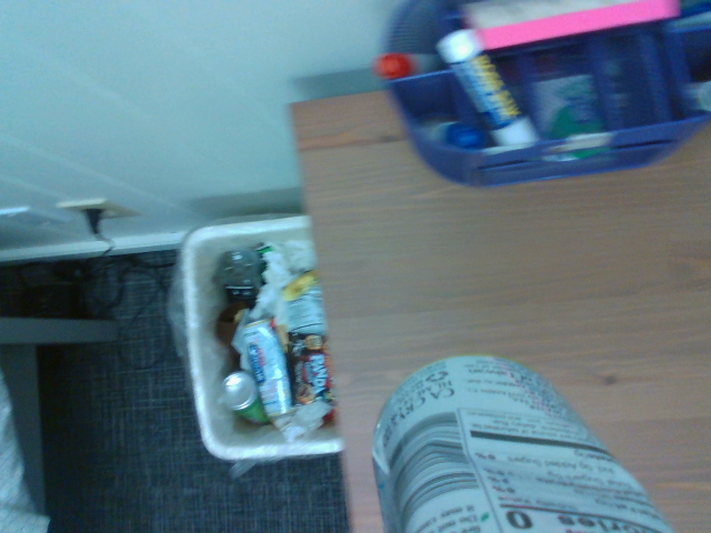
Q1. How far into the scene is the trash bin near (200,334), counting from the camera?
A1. 105.0 cm

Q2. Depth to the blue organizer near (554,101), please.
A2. 51.7 cm

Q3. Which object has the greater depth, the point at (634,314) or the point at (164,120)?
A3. The point at (164,120)

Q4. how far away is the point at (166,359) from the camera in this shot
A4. 142.2 cm

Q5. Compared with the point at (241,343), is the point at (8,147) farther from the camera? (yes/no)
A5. No

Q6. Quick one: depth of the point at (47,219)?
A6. 118.5 cm

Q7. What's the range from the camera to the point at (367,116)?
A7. 54.7 cm

